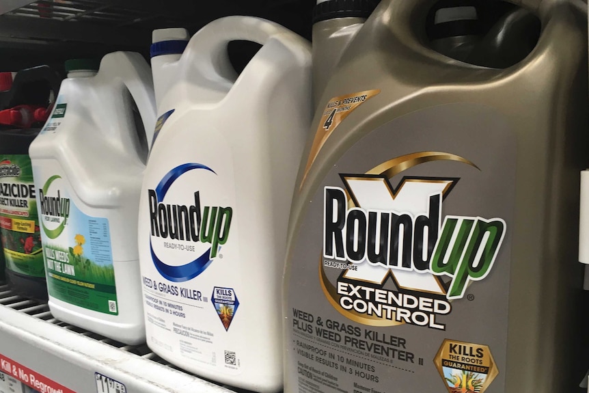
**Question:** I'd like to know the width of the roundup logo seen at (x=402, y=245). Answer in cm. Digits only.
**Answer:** 12

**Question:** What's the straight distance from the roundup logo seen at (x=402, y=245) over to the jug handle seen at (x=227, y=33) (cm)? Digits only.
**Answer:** 26

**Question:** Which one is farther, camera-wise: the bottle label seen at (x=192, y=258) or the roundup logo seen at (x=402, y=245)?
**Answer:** bottle label

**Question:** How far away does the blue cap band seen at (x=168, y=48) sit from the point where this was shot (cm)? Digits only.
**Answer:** 70

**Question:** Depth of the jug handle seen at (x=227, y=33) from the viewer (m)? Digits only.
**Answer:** 0.66

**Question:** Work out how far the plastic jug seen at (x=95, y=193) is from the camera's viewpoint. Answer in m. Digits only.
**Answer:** 0.73

